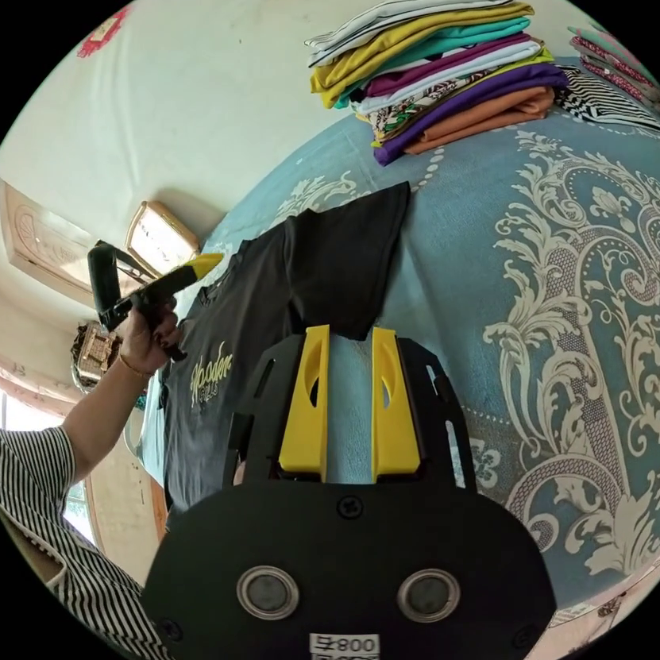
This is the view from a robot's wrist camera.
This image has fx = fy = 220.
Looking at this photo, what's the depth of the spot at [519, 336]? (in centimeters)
11.0 centimeters
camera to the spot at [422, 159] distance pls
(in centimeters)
22.0 centimeters
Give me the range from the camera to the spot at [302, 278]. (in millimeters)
249 millimeters
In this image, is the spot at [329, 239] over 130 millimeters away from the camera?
yes
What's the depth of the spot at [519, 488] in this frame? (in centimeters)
7.7 centimeters
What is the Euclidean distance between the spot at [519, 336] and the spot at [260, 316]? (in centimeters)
28.9 centimeters
